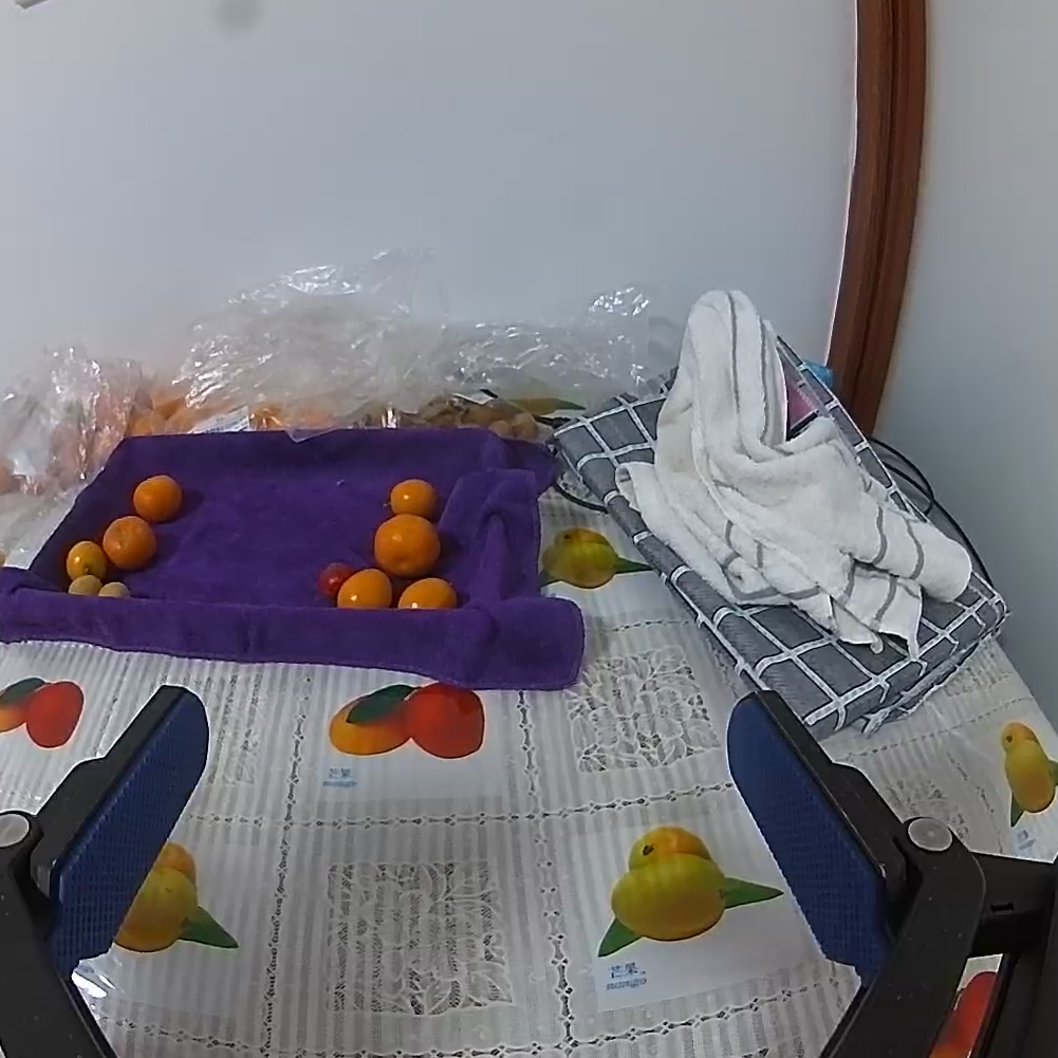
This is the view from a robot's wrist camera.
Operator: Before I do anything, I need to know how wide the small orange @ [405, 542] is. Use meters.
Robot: It's about 0.043 meters across.
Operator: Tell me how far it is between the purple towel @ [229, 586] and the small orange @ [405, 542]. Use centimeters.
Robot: My estimate is 12.9 centimeters.
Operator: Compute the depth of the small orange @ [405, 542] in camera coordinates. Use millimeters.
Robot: 410 millimeters or so.
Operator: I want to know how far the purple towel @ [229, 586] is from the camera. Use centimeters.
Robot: That's 42.5 centimeters.
